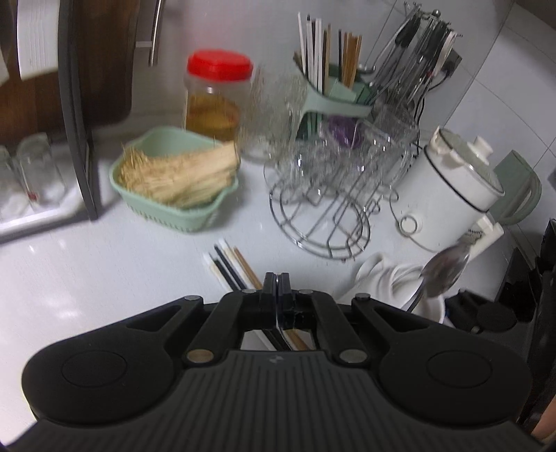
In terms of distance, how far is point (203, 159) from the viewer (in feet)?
0.913

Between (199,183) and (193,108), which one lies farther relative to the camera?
(193,108)

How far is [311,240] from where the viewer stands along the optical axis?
36.0 centimetres

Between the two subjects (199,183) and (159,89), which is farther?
(159,89)

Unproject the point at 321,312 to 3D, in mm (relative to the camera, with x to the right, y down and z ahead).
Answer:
(15, 33, 87)

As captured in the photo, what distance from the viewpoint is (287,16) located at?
1.086 ft

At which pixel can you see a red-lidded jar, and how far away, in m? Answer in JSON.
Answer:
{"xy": [215, 97], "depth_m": 0.308}

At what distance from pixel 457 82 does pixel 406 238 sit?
2.319 feet

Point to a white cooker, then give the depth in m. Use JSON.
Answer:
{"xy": [448, 188], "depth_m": 0.345}

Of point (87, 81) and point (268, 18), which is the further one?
point (268, 18)

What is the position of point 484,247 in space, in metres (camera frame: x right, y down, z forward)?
(0.389, 0.054, 0.372)

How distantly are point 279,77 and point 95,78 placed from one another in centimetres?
24.9

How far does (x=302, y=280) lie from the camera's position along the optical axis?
31.3 cm

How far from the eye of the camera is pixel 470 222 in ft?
1.182

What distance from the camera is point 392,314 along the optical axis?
0.082 m

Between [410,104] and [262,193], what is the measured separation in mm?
430

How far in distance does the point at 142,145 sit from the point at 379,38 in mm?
508

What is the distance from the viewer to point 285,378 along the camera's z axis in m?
0.052

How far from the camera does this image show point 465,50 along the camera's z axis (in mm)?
546
